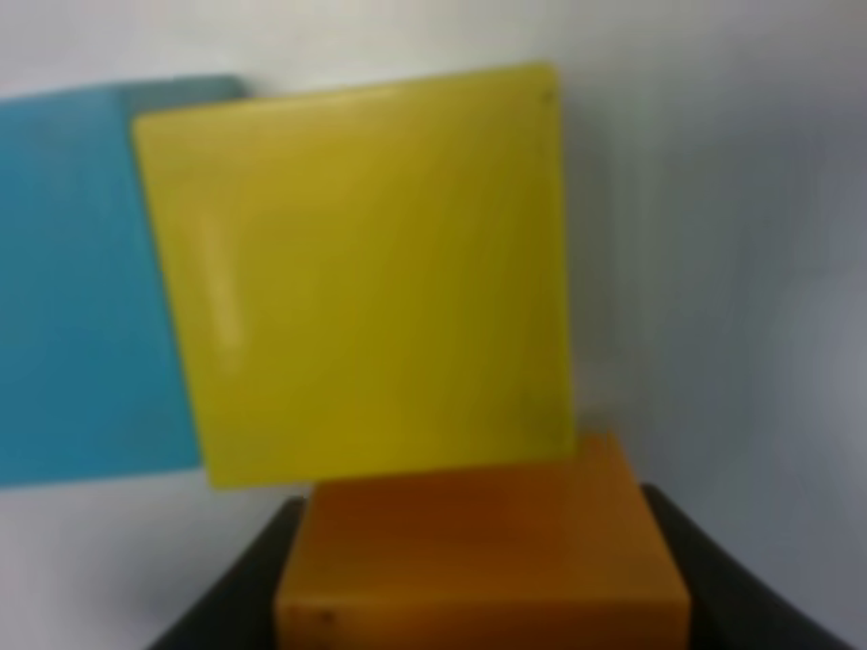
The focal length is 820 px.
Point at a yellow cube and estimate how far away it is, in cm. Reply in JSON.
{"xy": [359, 243], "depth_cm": 8.6}
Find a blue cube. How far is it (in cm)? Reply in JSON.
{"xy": [95, 406], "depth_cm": 9.8}
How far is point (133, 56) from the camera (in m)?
0.12
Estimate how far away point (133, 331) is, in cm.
9.4
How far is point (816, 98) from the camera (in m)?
0.12
